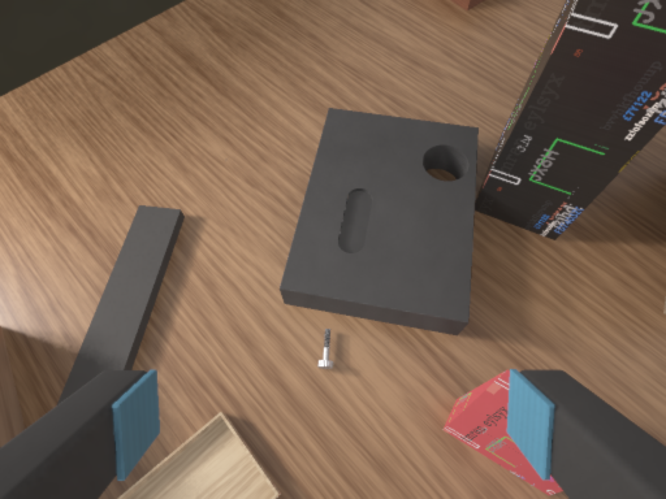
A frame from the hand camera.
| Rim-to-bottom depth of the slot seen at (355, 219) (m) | 0.003 |
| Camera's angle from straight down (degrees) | 27 |
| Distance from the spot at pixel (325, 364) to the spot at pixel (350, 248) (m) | 0.077 |
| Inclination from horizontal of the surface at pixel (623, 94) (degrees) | 90 |
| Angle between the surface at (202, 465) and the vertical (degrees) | 90 |
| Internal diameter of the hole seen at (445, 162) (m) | 0.034 |
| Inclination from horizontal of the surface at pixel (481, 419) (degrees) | 77 |
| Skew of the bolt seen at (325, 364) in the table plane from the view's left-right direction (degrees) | 87 |
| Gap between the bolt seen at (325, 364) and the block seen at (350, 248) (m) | 0.013 |
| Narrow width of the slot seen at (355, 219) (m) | 0.018 |
